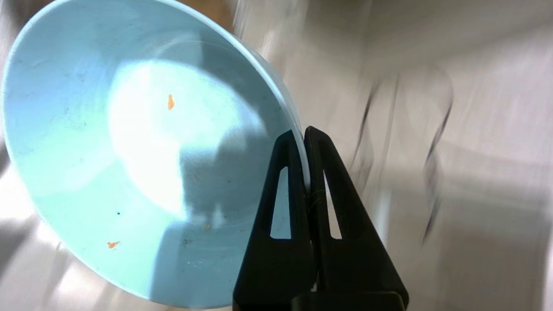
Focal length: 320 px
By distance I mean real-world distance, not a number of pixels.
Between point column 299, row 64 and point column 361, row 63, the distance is 5.8 inches.
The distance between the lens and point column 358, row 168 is 28.8 inches.
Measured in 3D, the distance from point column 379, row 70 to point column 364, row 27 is 5.4 inches.
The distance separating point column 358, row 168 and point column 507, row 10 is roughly 15.9 inches.
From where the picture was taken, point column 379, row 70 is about 25.6 inches away.
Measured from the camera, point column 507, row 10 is 16.4 inches away.
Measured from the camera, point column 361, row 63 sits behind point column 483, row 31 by 10.6 inches.
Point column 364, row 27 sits 28.4 inches from the camera.
